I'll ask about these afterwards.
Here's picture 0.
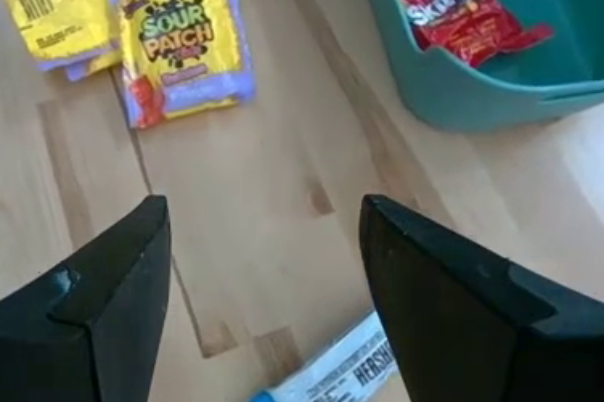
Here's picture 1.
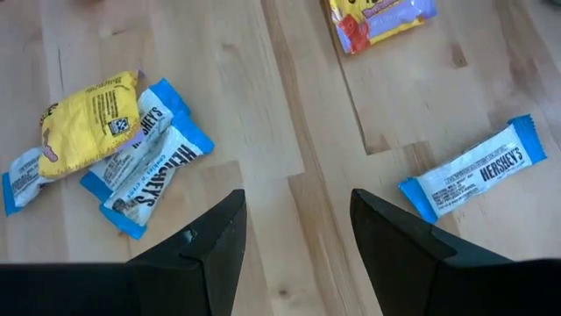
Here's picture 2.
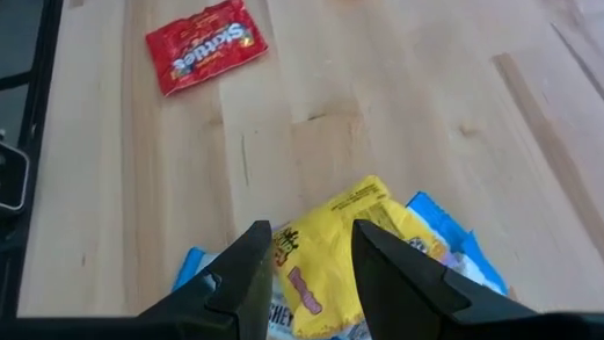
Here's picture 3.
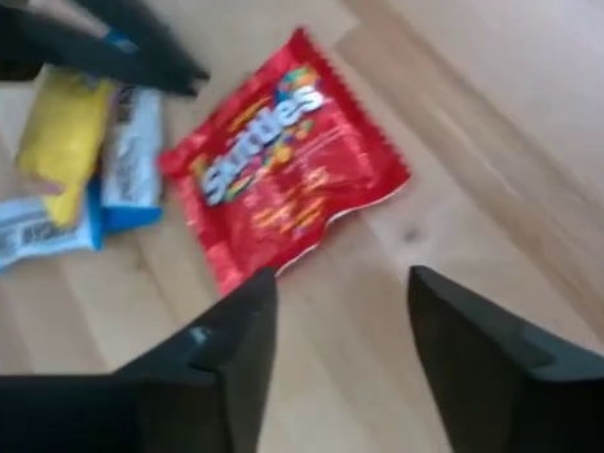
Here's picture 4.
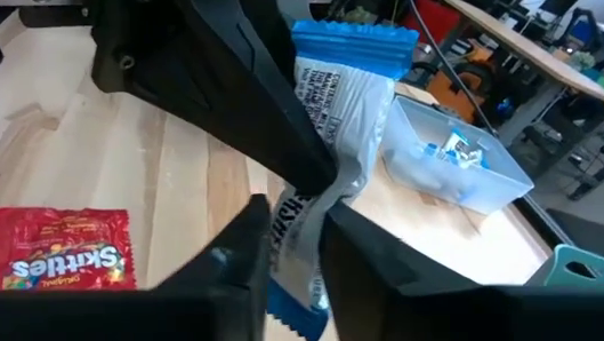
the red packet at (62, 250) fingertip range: 7.5 inches
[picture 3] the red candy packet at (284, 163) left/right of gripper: left
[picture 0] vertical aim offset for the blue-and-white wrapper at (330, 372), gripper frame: 4.9 inches down
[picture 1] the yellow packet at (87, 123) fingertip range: 6.1 inches
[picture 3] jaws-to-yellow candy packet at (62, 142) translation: 4.4 inches to the left, 1.0 inches up, 2.8 inches forward
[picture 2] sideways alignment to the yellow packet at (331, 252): 0.4 inches to the right
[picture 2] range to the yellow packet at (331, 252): 6.8 inches
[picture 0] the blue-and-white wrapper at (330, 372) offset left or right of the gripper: 1.3 inches to the right
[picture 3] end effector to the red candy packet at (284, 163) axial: 2.1 inches
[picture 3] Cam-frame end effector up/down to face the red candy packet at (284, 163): up
